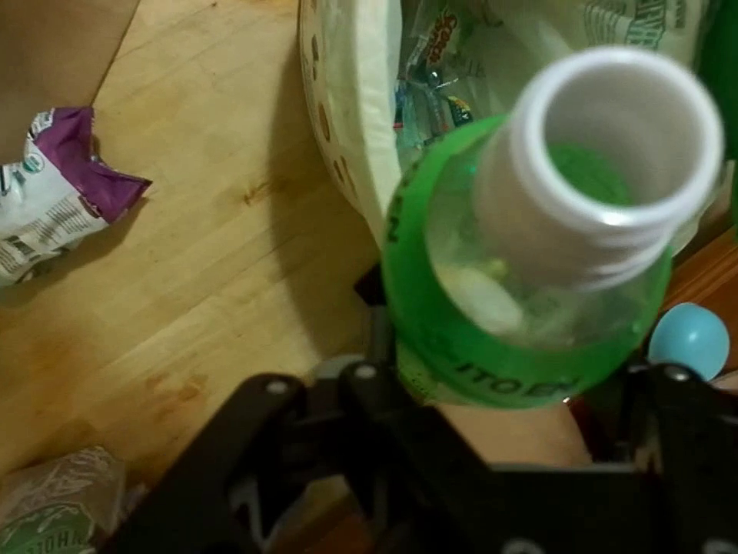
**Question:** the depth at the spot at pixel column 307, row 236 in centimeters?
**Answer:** Approximately 48.8 cm.

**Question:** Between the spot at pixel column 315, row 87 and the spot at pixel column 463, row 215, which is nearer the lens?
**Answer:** The spot at pixel column 463, row 215.

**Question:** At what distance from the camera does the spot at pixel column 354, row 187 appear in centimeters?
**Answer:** Approximately 30.6 cm.

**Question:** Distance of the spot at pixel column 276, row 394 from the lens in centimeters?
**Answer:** Approximately 11.4 cm.

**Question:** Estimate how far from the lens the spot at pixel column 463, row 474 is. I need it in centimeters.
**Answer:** Approximately 8.5 cm.

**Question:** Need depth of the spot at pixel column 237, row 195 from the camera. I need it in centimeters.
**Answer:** Approximately 45.5 cm.

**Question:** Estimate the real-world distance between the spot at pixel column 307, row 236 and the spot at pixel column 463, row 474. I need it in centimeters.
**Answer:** Approximately 41.4 cm.

